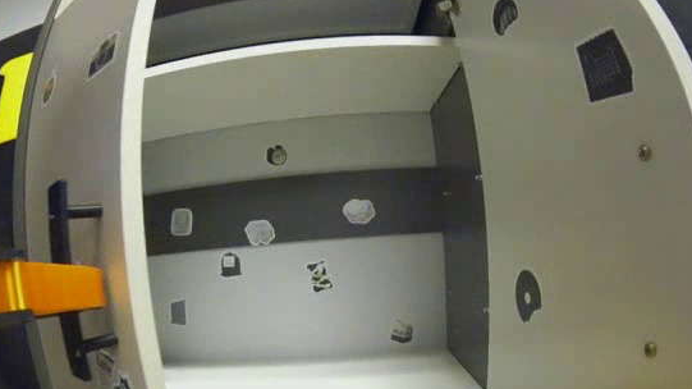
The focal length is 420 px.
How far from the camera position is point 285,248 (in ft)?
2.058

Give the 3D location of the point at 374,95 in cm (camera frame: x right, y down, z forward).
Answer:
(4.0, -16.6, 58.0)

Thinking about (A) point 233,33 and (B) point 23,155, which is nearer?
(B) point 23,155

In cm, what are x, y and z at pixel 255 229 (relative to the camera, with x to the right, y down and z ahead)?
(-14.3, 6.0, 63.4)

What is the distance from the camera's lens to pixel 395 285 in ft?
2.013

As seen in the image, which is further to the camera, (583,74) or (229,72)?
(229,72)

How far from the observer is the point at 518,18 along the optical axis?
0.253 metres

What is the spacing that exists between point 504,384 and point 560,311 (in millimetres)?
125

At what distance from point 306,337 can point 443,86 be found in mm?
476

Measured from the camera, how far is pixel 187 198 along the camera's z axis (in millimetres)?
646

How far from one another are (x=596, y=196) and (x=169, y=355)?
67.0 cm

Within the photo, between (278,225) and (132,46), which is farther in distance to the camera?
(278,225)

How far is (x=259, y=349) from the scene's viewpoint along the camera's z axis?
59.9 cm

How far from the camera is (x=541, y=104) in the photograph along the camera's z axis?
246 mm

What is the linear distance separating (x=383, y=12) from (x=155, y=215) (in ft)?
1.746

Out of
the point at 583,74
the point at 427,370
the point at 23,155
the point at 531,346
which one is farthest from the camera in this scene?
the point at 427,370

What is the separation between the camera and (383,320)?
0.604 meters

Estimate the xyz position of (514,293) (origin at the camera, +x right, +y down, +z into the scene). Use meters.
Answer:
(0.136, 0.083, 0.298)

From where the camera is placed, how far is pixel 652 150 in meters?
0.142

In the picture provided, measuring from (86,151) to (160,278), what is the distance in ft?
1.403

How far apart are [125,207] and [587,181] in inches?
10.44

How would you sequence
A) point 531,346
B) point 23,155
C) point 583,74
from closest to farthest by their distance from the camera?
point 583,74, point 531,346, point 23,155

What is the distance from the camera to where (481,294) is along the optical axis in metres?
0.435
